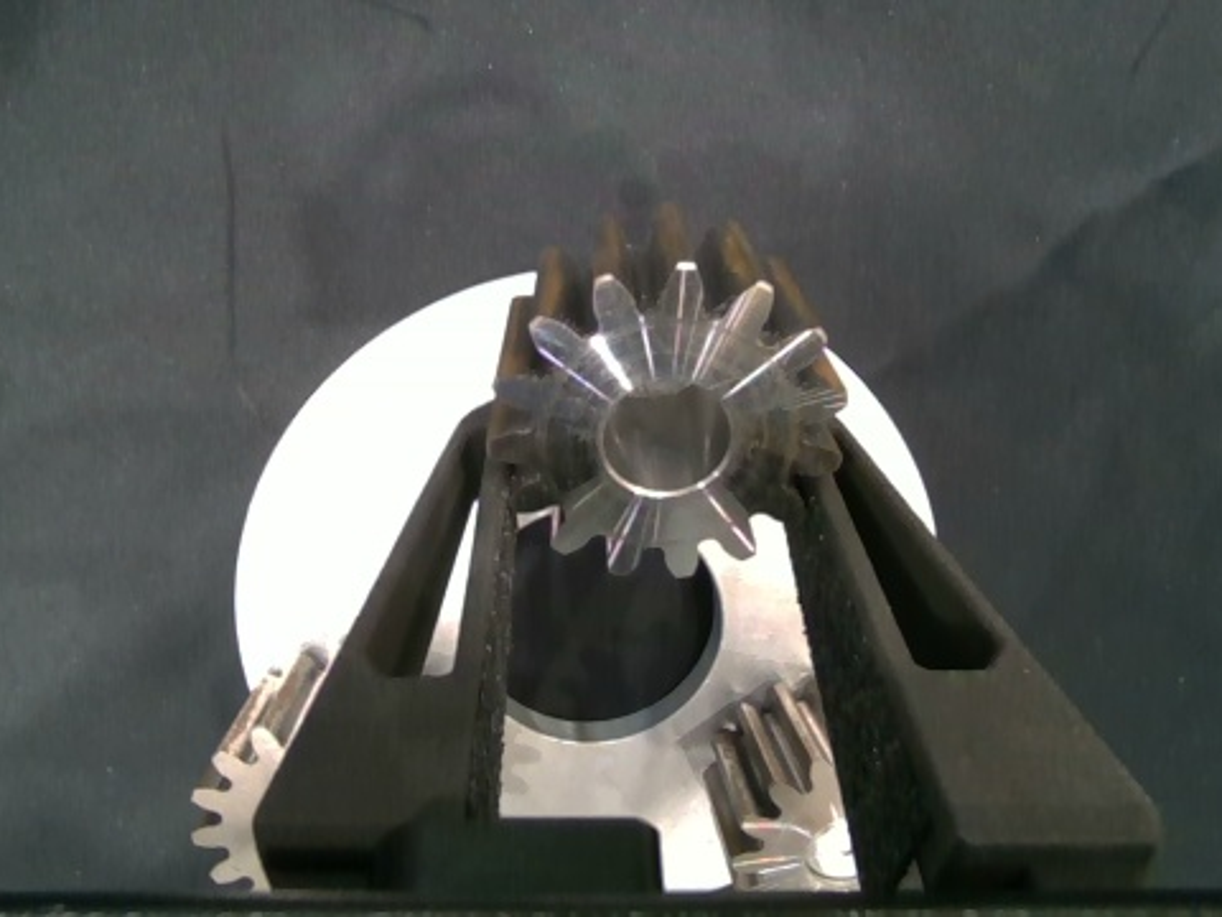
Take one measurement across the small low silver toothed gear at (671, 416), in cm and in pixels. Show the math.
Real size ≈ 3.5 cm
Edges: (560, 491), (800, 331)
Apparent size = √((800 - 560)² + (491 - 331)²) = 288 px
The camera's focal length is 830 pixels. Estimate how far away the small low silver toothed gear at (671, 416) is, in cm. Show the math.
Distance = focal length × real size / apparent size = 830 × 3.5 / 288 = 10.1 cm
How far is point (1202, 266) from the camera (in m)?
0.15
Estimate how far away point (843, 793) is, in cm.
9.0
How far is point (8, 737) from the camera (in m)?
0.18
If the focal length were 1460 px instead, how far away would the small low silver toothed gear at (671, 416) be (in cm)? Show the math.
Distance = focal length × real size / apparent size = 1460 × 3.5 / 288 = 17.7 cm
